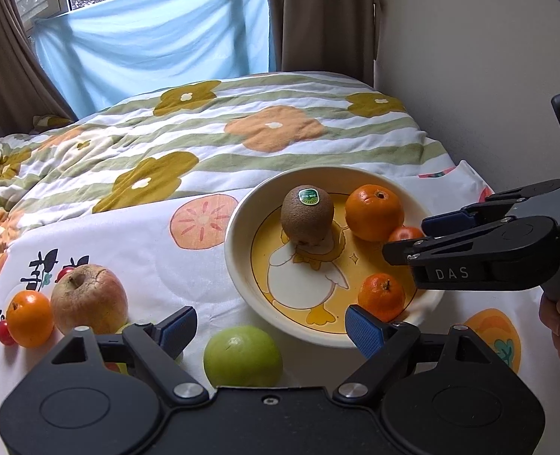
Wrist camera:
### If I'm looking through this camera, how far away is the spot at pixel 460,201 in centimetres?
The depth is 30.4 cm.

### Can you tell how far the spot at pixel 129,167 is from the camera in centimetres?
I'd estimate 71.6 cm.

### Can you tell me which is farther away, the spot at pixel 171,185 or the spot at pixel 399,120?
The spot at pixel 399,120 is further away.

